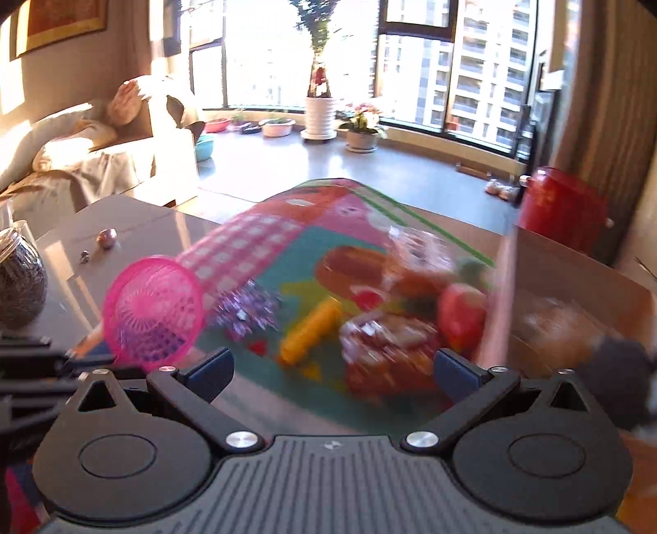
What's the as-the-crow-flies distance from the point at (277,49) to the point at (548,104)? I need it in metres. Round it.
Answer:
About 2.8 m
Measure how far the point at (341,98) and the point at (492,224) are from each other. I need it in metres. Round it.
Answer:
About 1.8 m
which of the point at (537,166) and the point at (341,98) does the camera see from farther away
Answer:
The point at (341,98)
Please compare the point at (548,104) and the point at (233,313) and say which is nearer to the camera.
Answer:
The point at (233,313)
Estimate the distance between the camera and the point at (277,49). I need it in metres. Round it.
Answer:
About 2.5 m
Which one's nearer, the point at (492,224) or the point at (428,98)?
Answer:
The point at (492,224)
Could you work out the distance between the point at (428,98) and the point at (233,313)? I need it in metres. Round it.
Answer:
About 2.8 m
